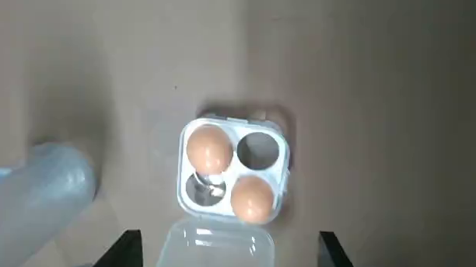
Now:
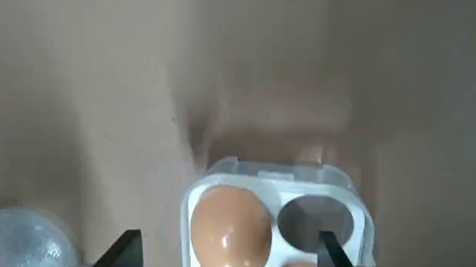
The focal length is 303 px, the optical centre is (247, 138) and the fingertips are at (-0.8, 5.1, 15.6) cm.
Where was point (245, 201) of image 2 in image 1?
[218, 132]
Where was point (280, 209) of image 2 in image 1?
[238, 141]
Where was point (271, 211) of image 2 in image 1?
[233, 141]
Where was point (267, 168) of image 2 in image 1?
[232, 118]
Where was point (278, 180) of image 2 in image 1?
[238, 123]
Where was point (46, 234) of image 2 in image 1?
[74, 162]
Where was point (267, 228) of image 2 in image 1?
[230, 149]
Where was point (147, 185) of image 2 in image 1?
[154, 129]
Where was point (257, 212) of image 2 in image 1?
[225, 139]
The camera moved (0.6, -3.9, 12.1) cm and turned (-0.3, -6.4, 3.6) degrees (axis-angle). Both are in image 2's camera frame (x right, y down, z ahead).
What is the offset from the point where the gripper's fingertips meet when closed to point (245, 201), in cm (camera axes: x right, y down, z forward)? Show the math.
Same point in image 1: (218, 132)
Lens distortion: small
Without the rotation = (218, 132) rotated by (0.3, 6.4, -3.6) degrees = (252, 131)
Parallax in y = 131 - 201 = -70 px
Pixels from centre = 131 - 138 = -7 px
Depth = (focal length × move down - pixels from centre × move ahead) / parallax = (303 × (-3.9) - (-7) × 12.1) / (-70) = (-1181.7 - (-84.7)) / (-70) = -1097 / (-70) = 15.7 cm
Right of the camera = (x - centre x) × depth / focal length = (245 - 247) × 15.7 / 303 = -0.1 cm
Down from the camera = (y - centre y) × depth / focal length = (201 - 138) × 15.7 / 303 = 3.3 cm
Offset = (right, down, depth) - fingertips = (-0.1, 3.3, 15.7) - (-0.8, 5.1, 15.6) = (0.7, -1.8, 0.1) cm
Between the fingers? maybe
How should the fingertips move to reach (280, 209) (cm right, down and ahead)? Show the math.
Same point in image 1: (238, 141)
Lens distortion: small
Without the rotation = (238, 141) rotated by (0.3, 6.4, -3.6) degrees = (272, 139)
Parallax in y = 139 - 209 = -70 px
Pixels from centre = 139 - 138 = 1 px
Depth = (focal length × move down - pixels from centre × move ahead) / parallax = (303 × (-3.9) - 1 × 12.1) / (-70) = (-1181.7 - 12.1) / (-70) = -1193.8 / (-70) = 17.1 cm
Right of the camera = (x - centre x) × depth / focal length = (280 - 247) × 17.1 / 303 = 1.9 cm
Down from the camera = (y - centre y) × depth / focal length = (209 - 138) × 17.1 / 303 = 4.0 cm
Offset = (right, down, depth) - fingertips = (1.9, 4.0, 17.1) - (-0.8, 5.1, 15.6) = (2.7, -1.1, 1.5) cm
Between the fingers? no
